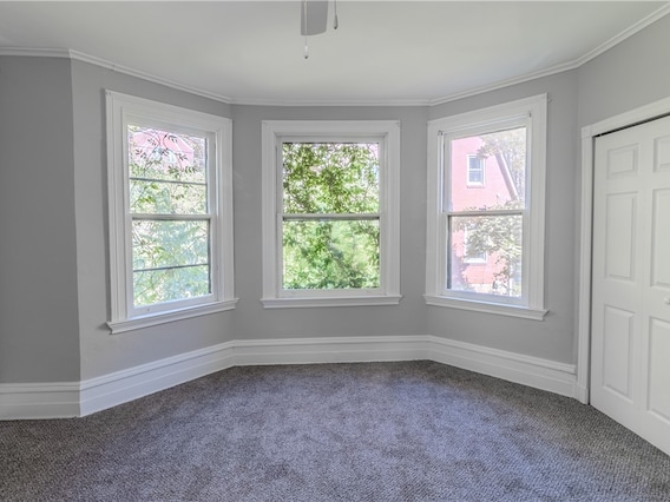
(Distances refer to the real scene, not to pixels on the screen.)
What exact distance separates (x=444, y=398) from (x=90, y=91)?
3316mm

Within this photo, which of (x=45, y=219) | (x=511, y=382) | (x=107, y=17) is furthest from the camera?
(x=511, y=382)

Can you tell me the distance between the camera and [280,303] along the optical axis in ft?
12.5

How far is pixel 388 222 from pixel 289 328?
1346 millimetres

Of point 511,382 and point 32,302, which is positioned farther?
point 511,382

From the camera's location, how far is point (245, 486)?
80.7 inches

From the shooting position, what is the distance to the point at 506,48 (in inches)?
107

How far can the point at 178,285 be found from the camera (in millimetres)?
3424

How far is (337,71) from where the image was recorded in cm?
306

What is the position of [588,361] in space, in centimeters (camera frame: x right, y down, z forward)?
(178, 78, 294)

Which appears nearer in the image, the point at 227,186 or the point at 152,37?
the point at 152,37

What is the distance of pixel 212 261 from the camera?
3629 millimetres

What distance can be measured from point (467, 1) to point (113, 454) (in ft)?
10.3

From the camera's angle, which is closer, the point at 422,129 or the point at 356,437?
the point at 356,437

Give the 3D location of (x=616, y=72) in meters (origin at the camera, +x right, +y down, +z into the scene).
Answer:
(1.78, -1.13, 2.64)

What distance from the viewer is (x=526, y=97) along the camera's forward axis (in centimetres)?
321

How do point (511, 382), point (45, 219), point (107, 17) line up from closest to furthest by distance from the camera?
point (107, 17)
point (45, 219)
point (511, 382)

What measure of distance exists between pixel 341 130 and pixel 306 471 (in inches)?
108

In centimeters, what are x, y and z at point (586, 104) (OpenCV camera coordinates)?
(176, -102, 290)

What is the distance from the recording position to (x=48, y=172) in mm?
2724

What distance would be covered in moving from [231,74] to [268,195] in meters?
1.04

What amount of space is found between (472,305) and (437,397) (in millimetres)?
910

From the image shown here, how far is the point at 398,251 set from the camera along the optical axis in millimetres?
3841
